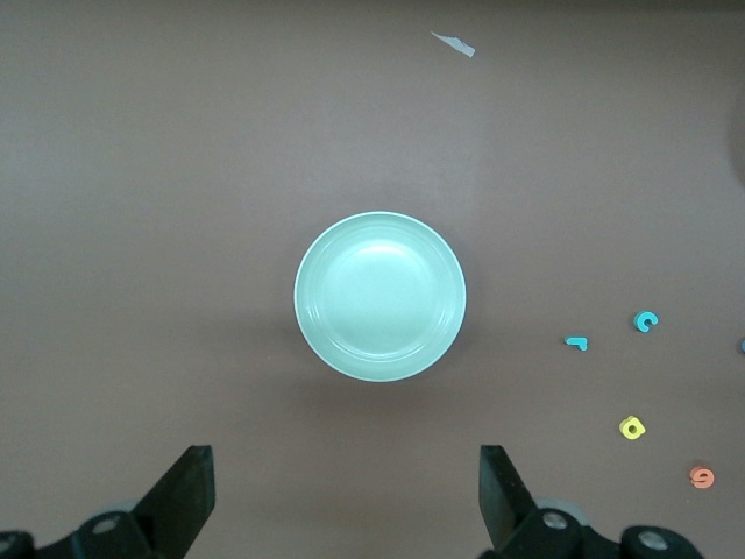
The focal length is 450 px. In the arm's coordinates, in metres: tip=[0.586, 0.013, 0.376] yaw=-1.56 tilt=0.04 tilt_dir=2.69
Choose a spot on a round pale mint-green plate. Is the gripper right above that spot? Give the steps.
Round pale mint-green plate: at (378, 282)
Where the gripper would land: (373, 296)
Gap right in the image ≈ 0.006 m
Gap up in the image ≈ 0.018 m
Image right, in the arm's axes = (cos(yaw), sin(yaw)) = (cos(-1.56), sin(-1.56)) = (0.011, -1.000)
Image up, in the arm's axes = (-sin(yaw), cos(yaw)) = (1.000, 0.011)
Move = gap right * image right + gap up * image up = 0.006 * (0.011, -1.000) + 0.018 * (1.000, 0.011) = (0.018, -0.006) m
New position = tip + move = (0.586, 0.013) + (0.018, -0.006) = (0.604, 0.007) m
Length of the move = sqrt(0.018^2 + (-0.006)^2) = 0.019 m
Lined up (within 0.02 m)? 0.019 < 0.02, so yes
